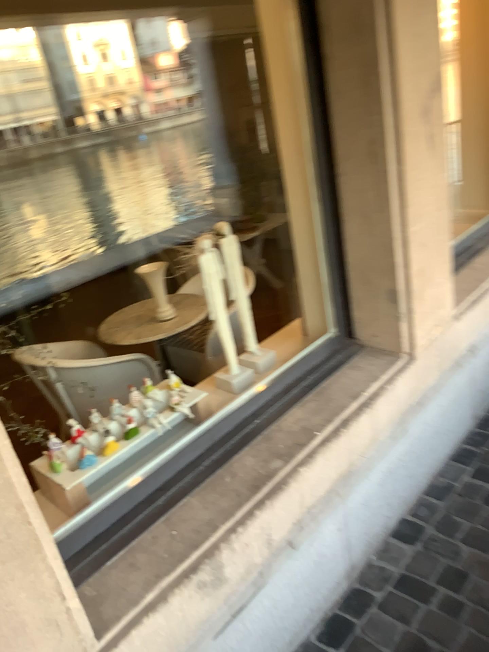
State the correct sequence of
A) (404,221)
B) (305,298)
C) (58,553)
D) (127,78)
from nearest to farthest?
(58,553), (404,221), (305,298), (127,78)

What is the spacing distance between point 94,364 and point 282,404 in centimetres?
133

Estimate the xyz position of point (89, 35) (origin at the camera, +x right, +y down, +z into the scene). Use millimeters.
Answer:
(-1125, -2077, 3877)

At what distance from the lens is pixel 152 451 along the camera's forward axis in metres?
1.61

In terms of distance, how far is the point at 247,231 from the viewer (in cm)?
444

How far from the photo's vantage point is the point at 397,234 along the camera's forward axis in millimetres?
1596

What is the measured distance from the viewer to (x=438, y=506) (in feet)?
5.92

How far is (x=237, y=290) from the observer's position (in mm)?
1847

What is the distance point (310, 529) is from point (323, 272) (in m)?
0.83

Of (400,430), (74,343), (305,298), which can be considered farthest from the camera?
(74,343)

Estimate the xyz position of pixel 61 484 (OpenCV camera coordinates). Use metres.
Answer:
(-0.49, 0.43, 1.45)

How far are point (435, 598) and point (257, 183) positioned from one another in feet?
11.4

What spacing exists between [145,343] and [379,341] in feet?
4.92

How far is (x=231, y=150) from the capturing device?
14.0 feet

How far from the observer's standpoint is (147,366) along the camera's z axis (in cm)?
285

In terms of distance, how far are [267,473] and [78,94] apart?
355 centimetres

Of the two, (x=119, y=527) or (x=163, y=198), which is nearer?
(x=119, y=527)

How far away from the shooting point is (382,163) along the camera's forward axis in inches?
60.0

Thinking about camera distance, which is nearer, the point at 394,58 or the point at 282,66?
the point at 394,58

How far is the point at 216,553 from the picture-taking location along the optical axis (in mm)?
1188

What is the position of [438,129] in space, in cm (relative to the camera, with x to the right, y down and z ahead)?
(58, -59, 162)

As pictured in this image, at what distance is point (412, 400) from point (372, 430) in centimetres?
24

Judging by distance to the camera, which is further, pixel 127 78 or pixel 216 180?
pixel 216 180
